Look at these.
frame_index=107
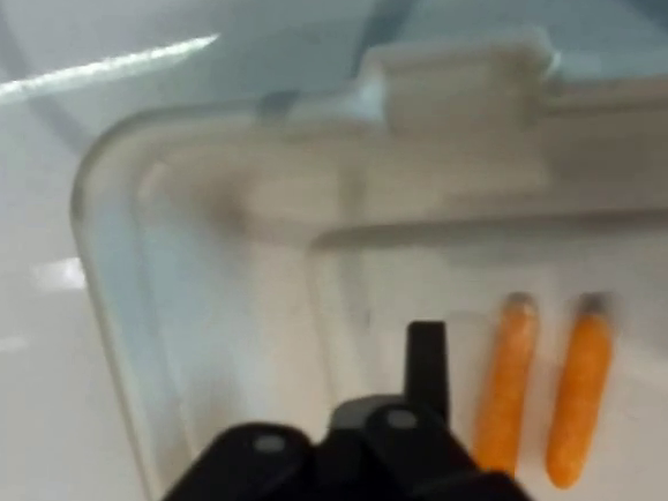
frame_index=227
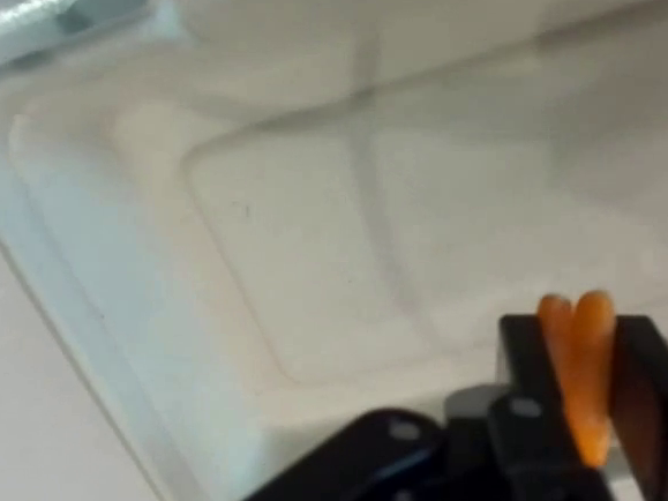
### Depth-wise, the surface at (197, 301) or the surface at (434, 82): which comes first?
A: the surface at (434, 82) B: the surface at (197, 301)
A: the surface at (434, 82)

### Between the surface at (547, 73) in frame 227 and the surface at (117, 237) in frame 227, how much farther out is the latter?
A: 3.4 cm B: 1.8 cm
A: 3.4 cm

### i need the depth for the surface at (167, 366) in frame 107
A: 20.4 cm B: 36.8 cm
A: 20.4 cm

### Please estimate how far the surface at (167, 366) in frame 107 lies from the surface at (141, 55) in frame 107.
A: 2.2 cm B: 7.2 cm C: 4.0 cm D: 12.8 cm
B: 7.2 cm

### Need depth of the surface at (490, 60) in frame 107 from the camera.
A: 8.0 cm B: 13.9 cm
B: 13.9 cm

